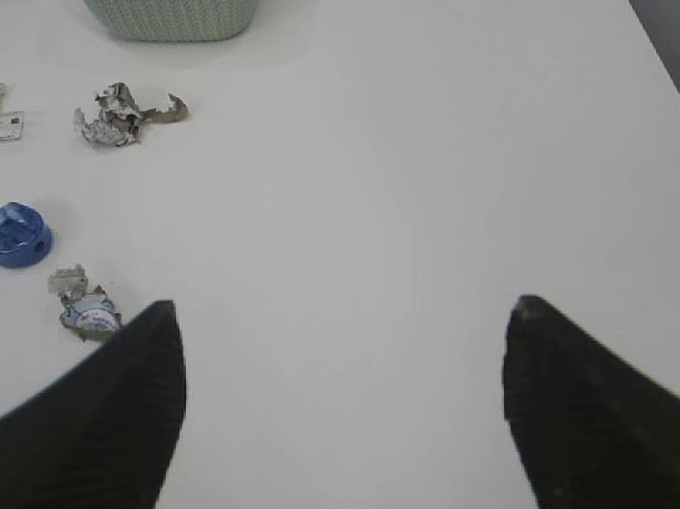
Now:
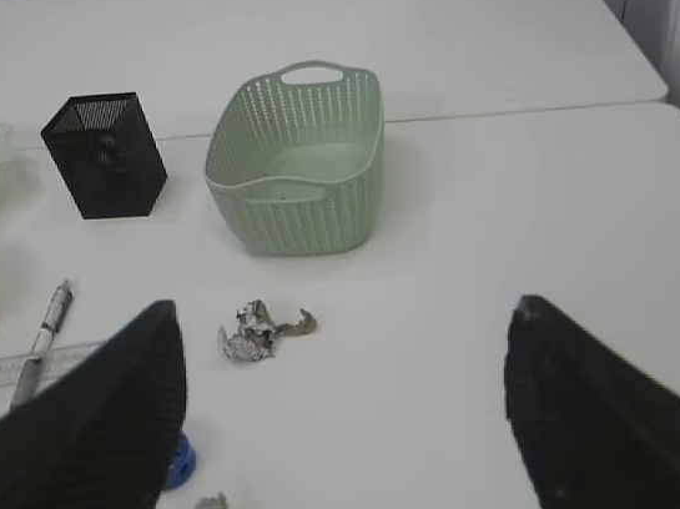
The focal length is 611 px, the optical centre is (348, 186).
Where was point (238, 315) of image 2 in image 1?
[98, 97]
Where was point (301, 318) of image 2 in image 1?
[170, 105]
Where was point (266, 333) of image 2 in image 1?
[130, 118]
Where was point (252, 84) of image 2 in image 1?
out of view
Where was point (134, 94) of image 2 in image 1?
out of view
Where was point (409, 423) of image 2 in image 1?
[282, 204]
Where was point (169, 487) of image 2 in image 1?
[23, 266]
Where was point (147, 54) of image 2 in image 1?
out of view
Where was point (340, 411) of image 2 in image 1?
[210, 193]
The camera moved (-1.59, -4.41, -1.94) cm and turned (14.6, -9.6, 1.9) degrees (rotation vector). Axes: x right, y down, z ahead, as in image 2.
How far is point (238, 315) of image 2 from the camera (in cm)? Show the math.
Match in image 1: (98, 97)
Lens distortion: small
Without the rotation = (98, 97) rotated by (-14.6, 9.6, -1.9) degrees = (212, 261)
Disparity in y = 261 − 315 = -54 px
Pixels from centre = 261 − 186 = 75 px
Depth = (focal length × move down − pixels from centre × move ahead) ÷ disparity = (611 × (-4.41) − 75 × (-1.94)) ÷ (-54) = (-2694.51 − (-145.5)) ÷ (-54) = -2549.01 ÷ (-54) = 47.2 cm
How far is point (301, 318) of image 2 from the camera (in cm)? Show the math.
Match in image 1: (170, 105)
Lens distortion: small
Without the rotation = (170, 105) rotated by (-14.6, 9.6, -1.9) degrees = (277, 266)
Disparity in y = 266 − 318 = -52 px
Pixels from centre = 266 − 186 = 80 px
Depth = (focal length × move down − pixels from centre × move ahead) ÷ disparity = (611 × (-4.41) − 80 × (-1.94)) ÷ (-52) = (-2694.51 − (-155.2)) ÷ (-52) = -2539.31 ÷ (-52) = 48.8 cm
